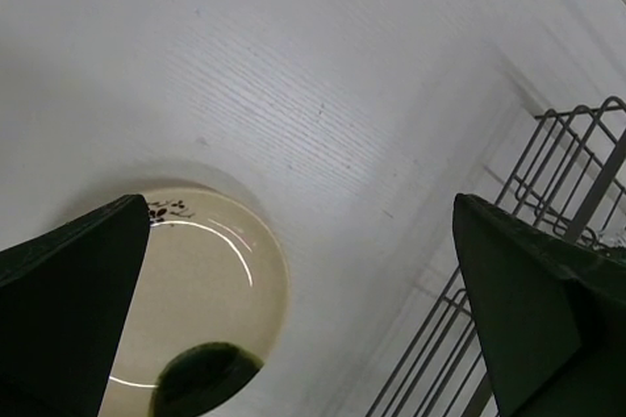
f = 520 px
Compared with the spot now at the image centre, does the cream plate seen at [209, 303] slip out of the picture earlier or later when the camera turns right?
earlier
Suppose the dish rack seen at [566, 188] gets bumped rightward in the photo. Does that move it toward the centre?
no
